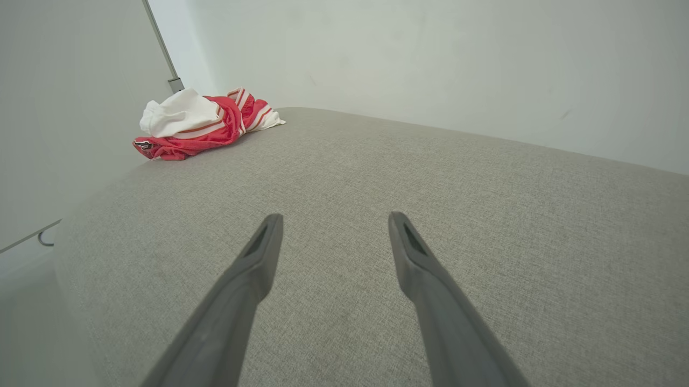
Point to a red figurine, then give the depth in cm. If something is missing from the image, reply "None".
None
Checking: how far is the garment from my camera right now? Answer in a sentence. If something is missing from the image, reply "None".
The distance from the camera to the garment is 39.4 cm.
Can you tell how far point (303, 334) is from the camera? Answer in a sentence.
The estimated depth of point (303, 334) from the camera is 17.2 cm.
